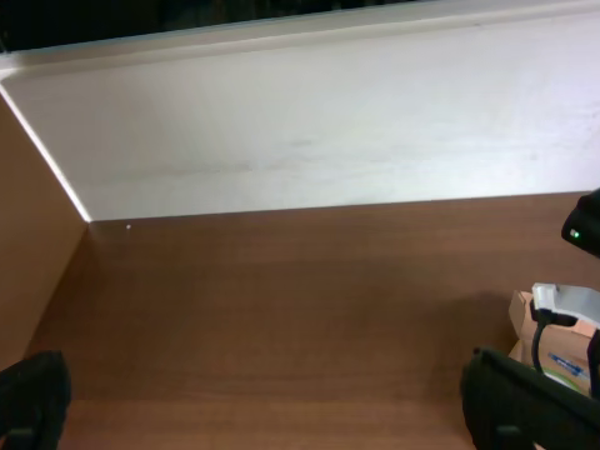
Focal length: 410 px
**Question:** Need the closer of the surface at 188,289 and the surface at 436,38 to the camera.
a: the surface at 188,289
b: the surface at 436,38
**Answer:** b

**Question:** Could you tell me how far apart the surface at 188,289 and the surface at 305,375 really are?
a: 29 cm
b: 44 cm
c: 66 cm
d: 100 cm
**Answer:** a

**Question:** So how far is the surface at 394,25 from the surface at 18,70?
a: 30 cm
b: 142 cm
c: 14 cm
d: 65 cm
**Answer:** d

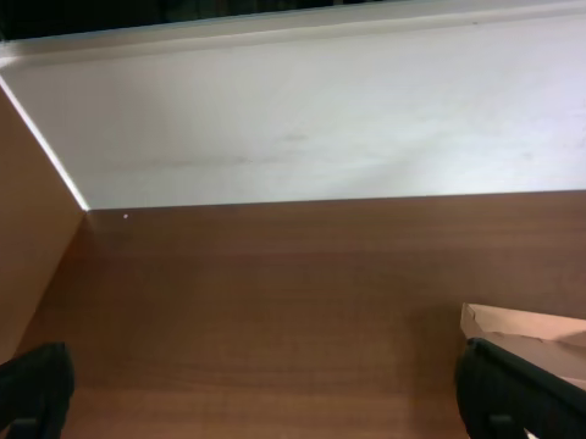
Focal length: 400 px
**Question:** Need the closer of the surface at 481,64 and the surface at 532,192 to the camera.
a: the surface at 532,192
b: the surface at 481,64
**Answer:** b

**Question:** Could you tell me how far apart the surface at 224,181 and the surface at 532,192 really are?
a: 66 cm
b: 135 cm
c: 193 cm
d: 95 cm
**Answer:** a

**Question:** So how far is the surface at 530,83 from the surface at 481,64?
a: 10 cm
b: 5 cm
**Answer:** a

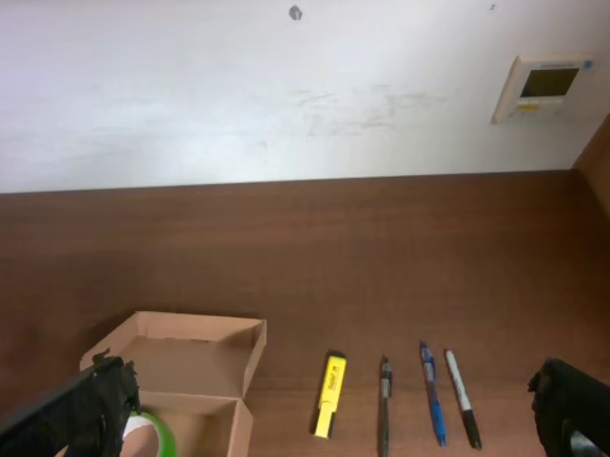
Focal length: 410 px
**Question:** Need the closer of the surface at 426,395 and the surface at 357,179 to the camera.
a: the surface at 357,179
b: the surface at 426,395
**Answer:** b

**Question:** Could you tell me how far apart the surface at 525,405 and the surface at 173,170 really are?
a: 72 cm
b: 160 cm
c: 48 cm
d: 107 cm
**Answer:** a

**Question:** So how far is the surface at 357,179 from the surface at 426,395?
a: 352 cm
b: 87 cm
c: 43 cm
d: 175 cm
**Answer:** c

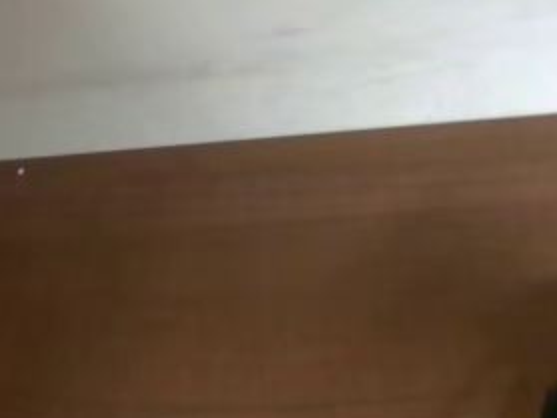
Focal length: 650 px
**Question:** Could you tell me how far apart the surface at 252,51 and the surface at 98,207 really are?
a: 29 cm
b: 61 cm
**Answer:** a

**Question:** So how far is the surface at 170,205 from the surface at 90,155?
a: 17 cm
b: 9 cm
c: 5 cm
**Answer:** a

